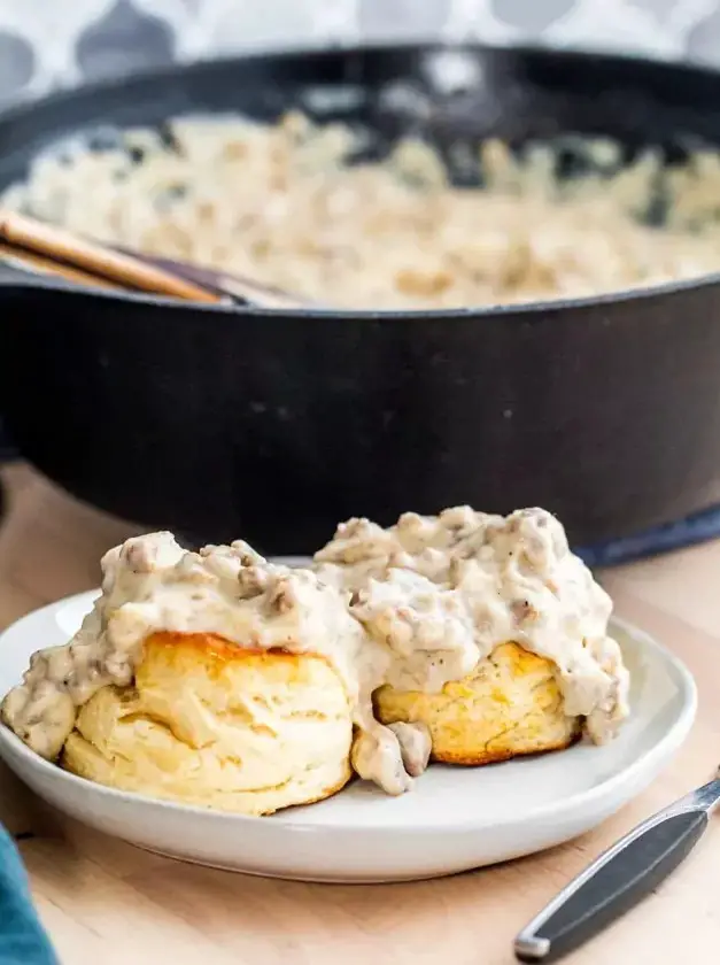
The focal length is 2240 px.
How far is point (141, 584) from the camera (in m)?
0.545
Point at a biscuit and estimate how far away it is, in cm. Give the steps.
Location: (217, 726)
Endpoints: (75, 728), (350, 726)
Span in pixels = √((350 − 75)² + (728 − 726)²) = 275 px
True span ≈ 6.6 cm
Depth = focal length × true span ÷ span in pixels = 2240 × 6.6 ÷ 275 = 53.8 cm
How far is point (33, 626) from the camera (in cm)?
61.8
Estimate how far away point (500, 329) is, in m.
0.632
